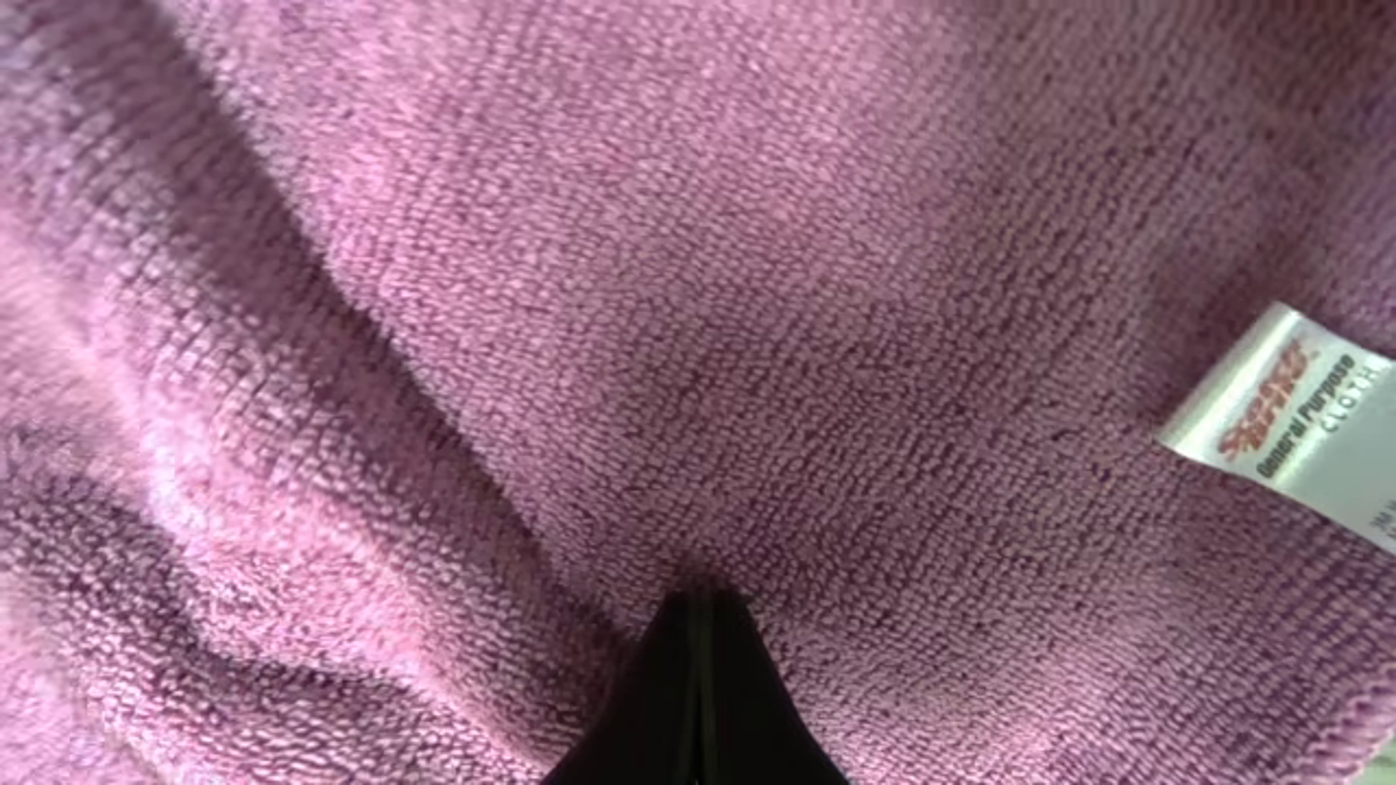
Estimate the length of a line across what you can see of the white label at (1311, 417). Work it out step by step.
Actual span ~ 1.9 cm
Endpoints: (1278, 491), (1348, 340)
Span in pixels = sqrt((1348 - 1278)**2 + (491 - 340)**2) = 166 px
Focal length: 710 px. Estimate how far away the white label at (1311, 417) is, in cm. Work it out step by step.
Depth = focal length * actual span / span in pixels = 710 * 1.9 / 166 = 8.1 cm
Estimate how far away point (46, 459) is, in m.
0.083
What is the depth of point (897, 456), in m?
0.086
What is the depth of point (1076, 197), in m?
0.079
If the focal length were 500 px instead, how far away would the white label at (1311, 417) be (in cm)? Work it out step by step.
Depth = focal length * actual span / span in pixels = 500 * 1.9 / 166 = 5.7 cm
